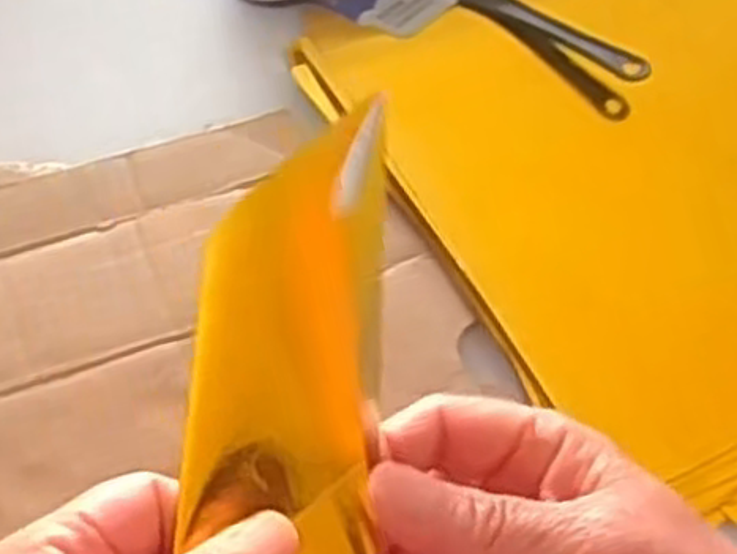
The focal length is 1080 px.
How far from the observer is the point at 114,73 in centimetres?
48.1

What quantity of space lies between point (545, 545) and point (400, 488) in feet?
0.121

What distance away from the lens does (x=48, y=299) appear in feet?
1.353

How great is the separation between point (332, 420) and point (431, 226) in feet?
0.543

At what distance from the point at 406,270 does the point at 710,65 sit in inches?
7.10

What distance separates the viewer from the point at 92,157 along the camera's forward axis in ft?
1.481

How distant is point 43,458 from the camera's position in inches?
14.90

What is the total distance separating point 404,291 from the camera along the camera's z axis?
1.419 feet

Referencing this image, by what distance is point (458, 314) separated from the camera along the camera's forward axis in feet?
1.400

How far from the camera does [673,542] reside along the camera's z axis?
0.896ft

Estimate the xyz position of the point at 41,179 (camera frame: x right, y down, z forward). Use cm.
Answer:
(-13.7, -4.1, 44.1)

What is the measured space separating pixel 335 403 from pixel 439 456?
0.032m

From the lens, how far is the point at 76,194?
438 mm

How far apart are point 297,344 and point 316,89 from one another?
213mm

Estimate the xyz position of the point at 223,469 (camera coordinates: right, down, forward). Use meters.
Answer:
(-0.039, 0.051, 0.286)

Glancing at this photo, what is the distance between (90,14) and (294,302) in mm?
267

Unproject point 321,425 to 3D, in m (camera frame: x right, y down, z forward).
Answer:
(-0.013, 0.040, 0.293)

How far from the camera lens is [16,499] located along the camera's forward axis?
1.216 feet
